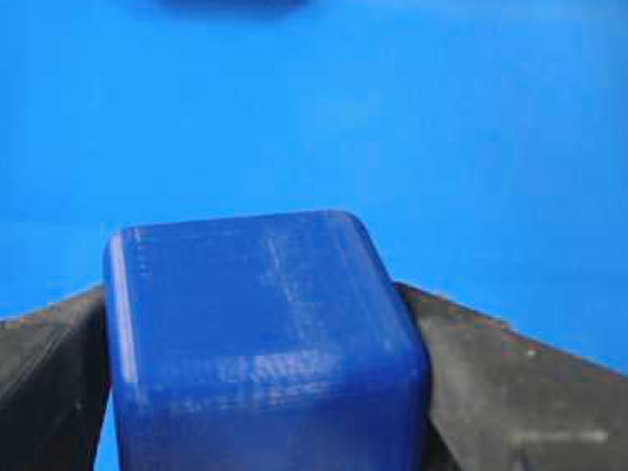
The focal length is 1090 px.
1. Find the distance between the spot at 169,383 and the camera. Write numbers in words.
Eleven centimetres.
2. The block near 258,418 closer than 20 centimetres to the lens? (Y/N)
Y.
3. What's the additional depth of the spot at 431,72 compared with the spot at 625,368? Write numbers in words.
Ten centimetres.
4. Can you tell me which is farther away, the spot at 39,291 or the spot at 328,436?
The spot at 39,291.
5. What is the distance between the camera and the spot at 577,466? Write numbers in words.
Nine centimetres.
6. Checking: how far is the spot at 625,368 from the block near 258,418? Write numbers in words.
Forty-six centimetres.
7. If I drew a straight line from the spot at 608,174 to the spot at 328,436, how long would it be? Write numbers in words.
Fifty-two centimetres.
